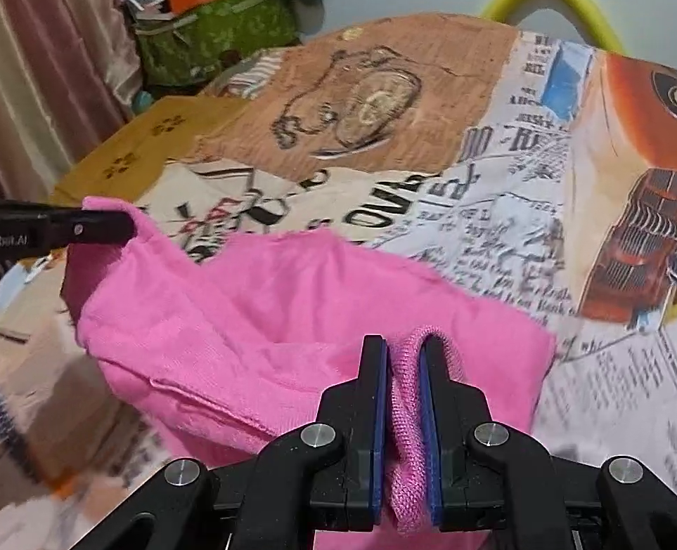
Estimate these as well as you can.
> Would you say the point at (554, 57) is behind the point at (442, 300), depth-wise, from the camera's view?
yes
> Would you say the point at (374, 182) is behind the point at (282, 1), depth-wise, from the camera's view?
no
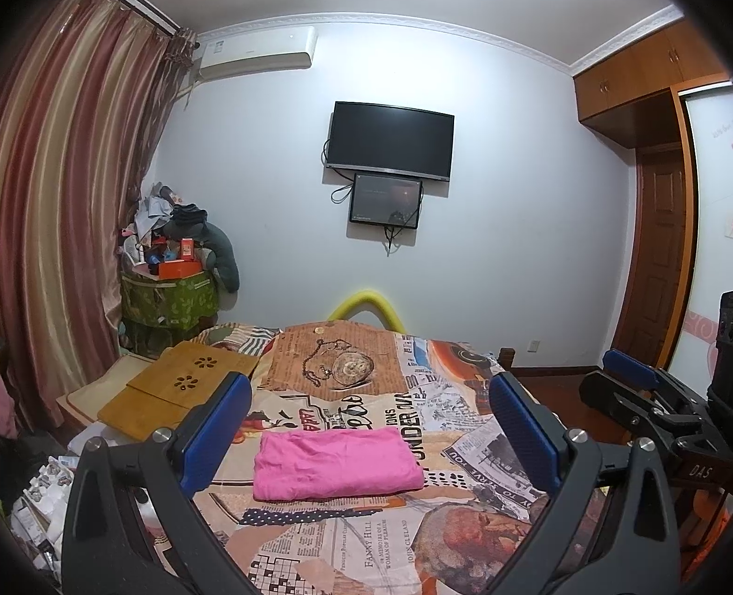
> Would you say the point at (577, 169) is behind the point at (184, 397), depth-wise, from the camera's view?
yes
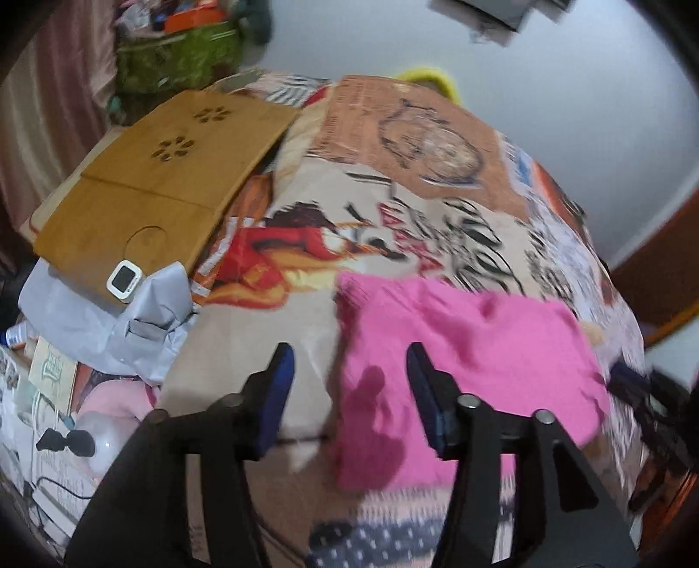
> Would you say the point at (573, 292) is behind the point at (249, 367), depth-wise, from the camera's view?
yes
